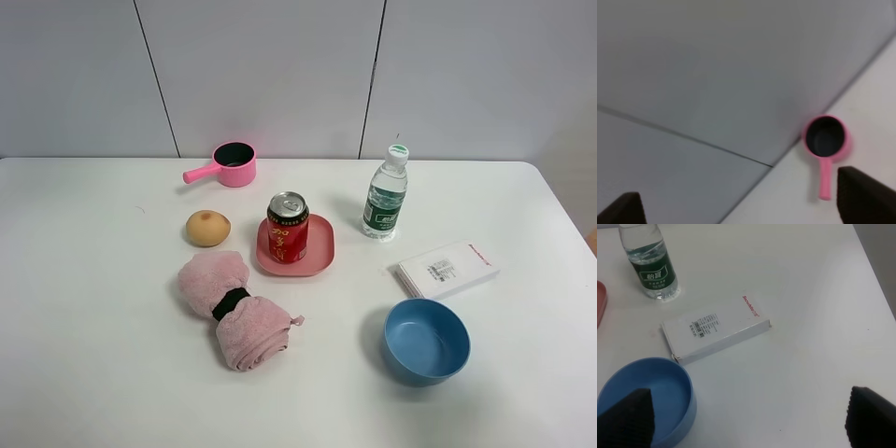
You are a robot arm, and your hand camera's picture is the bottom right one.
* **side offset the bowl @ <667, 387> (inches; positive means right):** -4.9
* **fingertip plane to the bowl @ <667, 387> (inches):** 8.8
